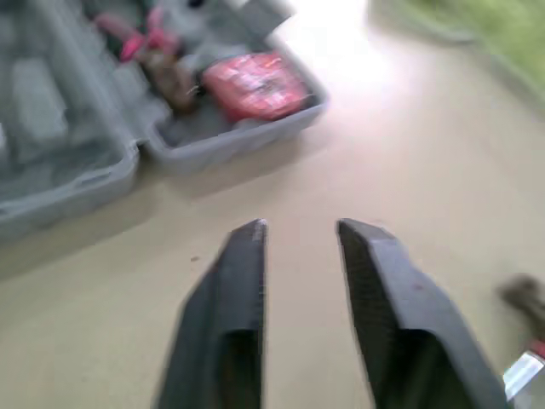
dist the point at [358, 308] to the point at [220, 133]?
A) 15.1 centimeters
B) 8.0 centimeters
A
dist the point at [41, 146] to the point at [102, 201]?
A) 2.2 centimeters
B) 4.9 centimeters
B
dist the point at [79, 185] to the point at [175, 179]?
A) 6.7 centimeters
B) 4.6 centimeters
B
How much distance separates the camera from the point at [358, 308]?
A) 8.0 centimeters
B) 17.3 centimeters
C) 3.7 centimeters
A
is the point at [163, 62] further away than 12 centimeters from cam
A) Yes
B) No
A
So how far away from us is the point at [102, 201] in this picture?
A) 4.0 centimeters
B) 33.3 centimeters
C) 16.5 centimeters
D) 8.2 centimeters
C
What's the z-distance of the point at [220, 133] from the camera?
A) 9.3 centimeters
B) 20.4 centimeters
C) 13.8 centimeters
B
